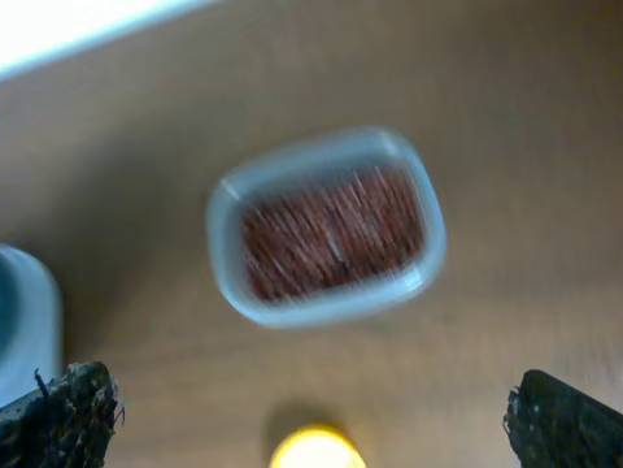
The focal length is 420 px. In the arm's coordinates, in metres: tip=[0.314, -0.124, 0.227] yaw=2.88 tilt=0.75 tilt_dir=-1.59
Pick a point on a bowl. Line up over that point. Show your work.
Bowl: pixel (314, 161)
Where the gripper would land: (387, 370)
Error right in the image ≈ -0.046 m
Error up in the image ≈ 0.152 m
Image right, in the arm's axes = (cos(yaw), sin(yaw)) = (cos(2.88), sin(2.88)) = (-0.966, 0.259)
Image up, in the arm's axes = (-sin(yaw), cos(yaw)) = (-0.259, -0.966)
Move = error right · image right + error up · image up = -0.046 · (-0.966, 0.259) + 0.152 · (-0.259, -0.966) = (0.005, -0.159) m
Goal = tip + move = (0.314, -0.124) + (0.005, -0.159) = (0.319, -0.283) m
Distance to move = √(0.005² + (-0.159)²) = 0.159 m
Lined up before moving (within 0.02 m)? 0.159 ≥ 0.02, so no
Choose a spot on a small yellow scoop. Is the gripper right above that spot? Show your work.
Small yellow scoop: pixel (314, 447)
Where the gripper would land: (387, 370)
Error right in the image ≈ -0.055 m
Error up in the image ≈ -0.055 m
Image right, in the arm's axes = (cos(yaw), sin(yaw)) = (cos(2.88), sin(2.88)) = (-0.966, 0.259)
Image up, in the arm's axes = (-sin(yaw), cos(yaw)) = (-0.259, -0.966)
Move = error right · image right + error up · image up = -0.055 · (-0.966, 0.259) + (-0.055) · (-0.259, -0.966) = (0.067, 0.039) m
Goal = tip + move = (0.314, -0.124) + (0.067, 0.039) = (0.381, -0.085) m
Distance to move = √(0.067² + 0.039²) = 0.078 m
Lined up (within 0.02 m)? 0.078 ≥ 0.02, so no
